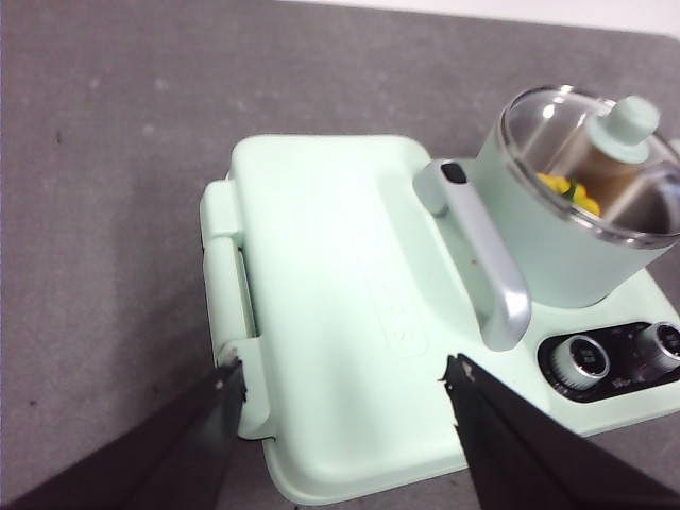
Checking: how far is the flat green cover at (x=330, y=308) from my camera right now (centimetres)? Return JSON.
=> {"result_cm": 29.2}
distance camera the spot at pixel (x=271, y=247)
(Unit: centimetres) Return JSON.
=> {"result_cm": 31.0}
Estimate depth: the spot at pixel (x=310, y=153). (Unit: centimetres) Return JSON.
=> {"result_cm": 37.0}
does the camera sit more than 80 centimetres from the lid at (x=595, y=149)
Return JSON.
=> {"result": false}
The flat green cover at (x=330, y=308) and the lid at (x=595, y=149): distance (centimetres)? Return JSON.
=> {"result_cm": 22.1}
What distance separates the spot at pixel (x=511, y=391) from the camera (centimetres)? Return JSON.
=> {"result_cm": 9.8}
